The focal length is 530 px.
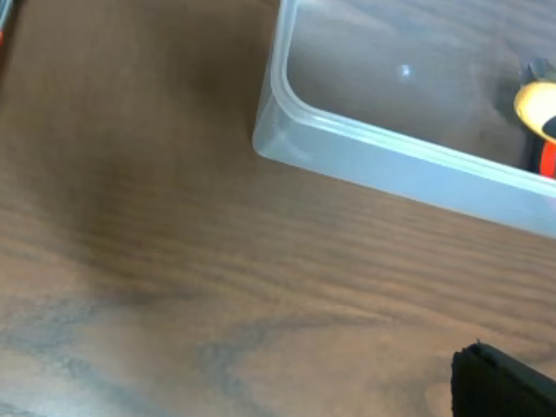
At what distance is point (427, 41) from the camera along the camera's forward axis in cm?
35.5

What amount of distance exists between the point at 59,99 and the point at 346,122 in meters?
0.17

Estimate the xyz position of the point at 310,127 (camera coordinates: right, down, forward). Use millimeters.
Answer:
(14, -38, 247)

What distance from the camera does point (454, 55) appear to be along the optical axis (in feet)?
1.17

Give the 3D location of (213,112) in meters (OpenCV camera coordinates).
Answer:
(-0.039, -0.057, 0.308)

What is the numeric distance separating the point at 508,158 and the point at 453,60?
71mm

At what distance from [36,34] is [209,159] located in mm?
127

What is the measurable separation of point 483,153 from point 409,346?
13.0cm

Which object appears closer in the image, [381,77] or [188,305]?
[188,305]

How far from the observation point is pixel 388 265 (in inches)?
12.59

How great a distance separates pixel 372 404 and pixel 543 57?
0.830 ft

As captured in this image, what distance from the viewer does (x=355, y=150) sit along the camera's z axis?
27.2cm

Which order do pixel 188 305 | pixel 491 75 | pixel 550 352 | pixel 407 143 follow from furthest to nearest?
pixel 491 75
pixel 550 352
pixel 188 305
pixel 407 143

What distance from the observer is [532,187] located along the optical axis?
25.3 centimetres

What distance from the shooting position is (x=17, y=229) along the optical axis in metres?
0.27

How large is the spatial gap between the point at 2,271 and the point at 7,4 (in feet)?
0.48

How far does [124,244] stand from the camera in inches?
11.09

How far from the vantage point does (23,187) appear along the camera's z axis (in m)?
0.27

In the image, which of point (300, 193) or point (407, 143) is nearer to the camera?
point (407, 143)

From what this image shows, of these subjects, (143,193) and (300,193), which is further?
(300,193)

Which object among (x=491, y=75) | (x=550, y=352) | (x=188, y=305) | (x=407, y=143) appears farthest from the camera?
(x=491, y=75)

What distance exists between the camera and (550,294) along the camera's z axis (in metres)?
0.34

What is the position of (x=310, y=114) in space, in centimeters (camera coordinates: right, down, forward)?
(1.3, -4.0, 22.7)
